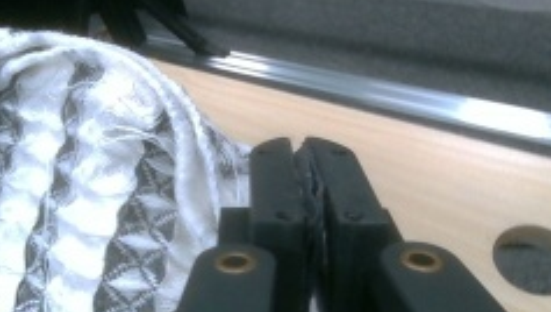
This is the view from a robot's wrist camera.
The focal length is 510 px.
pixel (287, 82) camera depth: 1.37 metres
sensor-to-cloth located at (73, 215) distance: 0.13 metres
distance from the cloth located at (73, 215) to pixel (101, 206): 0.01 metres
farther from viewpoint pixel (363, 82) vs pixel (349, 278): Pixel (363, 82)
pixel (308, 64) observed depth: 1.41 metres
viewer distance to pixel (489, 15): 1.39 metres
